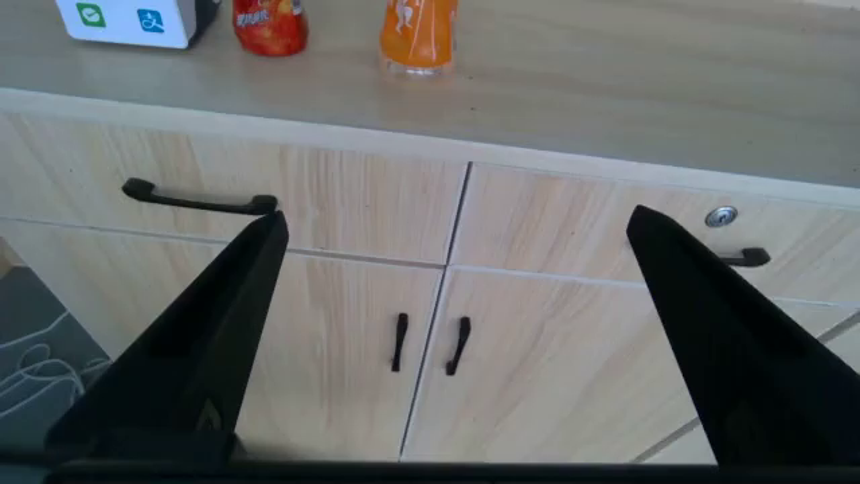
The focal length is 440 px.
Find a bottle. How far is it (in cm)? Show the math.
Position in the image: (417, 38)
Edges: (380, 38), (453, 38)
Size in the image = 453 - 380 = 73 px
Actual size ≈ 5.9 cm
Distance = focal length · actual size / size in the image = 440 · 5.9 / 73 = 35.6 cm
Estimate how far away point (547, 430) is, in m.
0.907
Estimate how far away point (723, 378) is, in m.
0.083
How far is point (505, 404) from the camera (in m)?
0.786
